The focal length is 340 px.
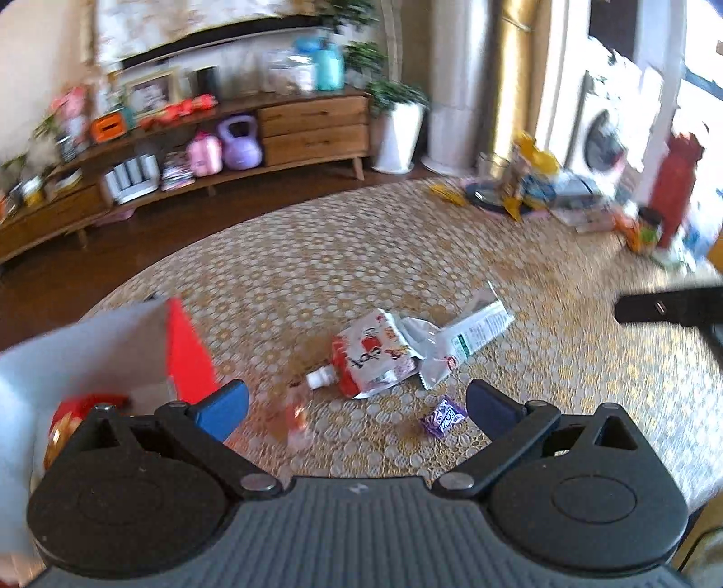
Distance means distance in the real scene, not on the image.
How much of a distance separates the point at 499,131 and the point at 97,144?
80.77 inches

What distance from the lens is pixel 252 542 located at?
44mm

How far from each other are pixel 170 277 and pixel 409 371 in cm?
35.9

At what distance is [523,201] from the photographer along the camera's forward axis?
0.56 m

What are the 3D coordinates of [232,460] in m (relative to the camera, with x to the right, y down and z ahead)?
(-0.029, 0.036, 0.067)

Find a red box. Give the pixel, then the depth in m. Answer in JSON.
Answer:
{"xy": [188, 351], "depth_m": 0.257}

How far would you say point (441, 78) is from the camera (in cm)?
140.4

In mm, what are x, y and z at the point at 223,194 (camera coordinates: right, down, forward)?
(-705, -566, 1617)

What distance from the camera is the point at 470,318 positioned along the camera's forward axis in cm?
31.8

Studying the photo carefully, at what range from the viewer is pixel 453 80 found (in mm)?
1369

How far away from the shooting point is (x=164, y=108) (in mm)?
1209

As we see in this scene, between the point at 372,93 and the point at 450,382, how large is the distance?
1.49m

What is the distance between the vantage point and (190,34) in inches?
41.95

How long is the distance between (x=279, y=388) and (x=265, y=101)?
1.46m

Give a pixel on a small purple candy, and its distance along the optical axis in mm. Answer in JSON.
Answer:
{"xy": [443, 416], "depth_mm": 281}

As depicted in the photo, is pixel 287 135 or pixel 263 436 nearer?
pixel 263 436

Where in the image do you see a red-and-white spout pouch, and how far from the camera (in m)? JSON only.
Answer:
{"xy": [373, 358], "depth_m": 0.306}

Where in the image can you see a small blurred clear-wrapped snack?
(296,416)

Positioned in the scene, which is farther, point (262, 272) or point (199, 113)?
point (199, 113)

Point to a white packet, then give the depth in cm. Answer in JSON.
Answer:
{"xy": [470, 337], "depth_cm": 31.7}

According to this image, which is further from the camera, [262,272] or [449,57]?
[449,57]

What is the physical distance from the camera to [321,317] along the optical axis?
1.257ft
